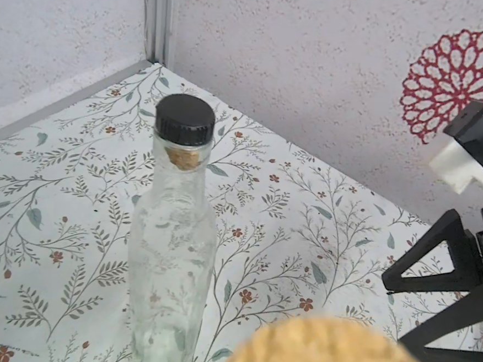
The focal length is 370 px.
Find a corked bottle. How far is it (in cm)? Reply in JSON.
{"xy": [171, 233], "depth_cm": 22.3}
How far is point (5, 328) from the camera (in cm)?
34.9
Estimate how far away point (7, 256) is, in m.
0.391
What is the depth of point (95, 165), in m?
0.495
